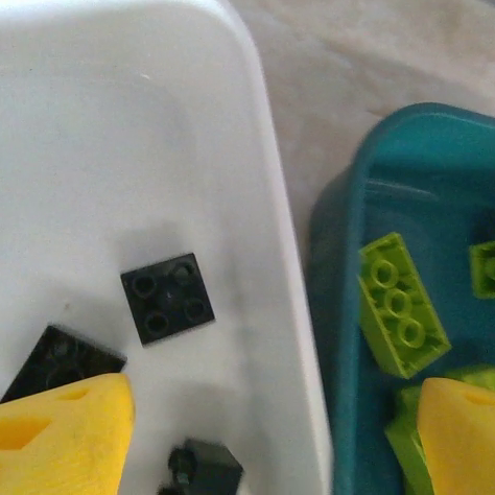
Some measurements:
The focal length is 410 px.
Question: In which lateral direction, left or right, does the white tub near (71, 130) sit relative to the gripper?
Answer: Left.

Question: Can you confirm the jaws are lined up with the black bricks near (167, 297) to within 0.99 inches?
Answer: No.

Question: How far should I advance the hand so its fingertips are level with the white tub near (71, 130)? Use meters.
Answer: About 0.118 meters.

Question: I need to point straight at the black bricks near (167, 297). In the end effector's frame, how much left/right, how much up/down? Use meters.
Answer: Left: 0.045 meters, then down: 0.020 meters.

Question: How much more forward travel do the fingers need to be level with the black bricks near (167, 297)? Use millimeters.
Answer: About 73 millimeters.

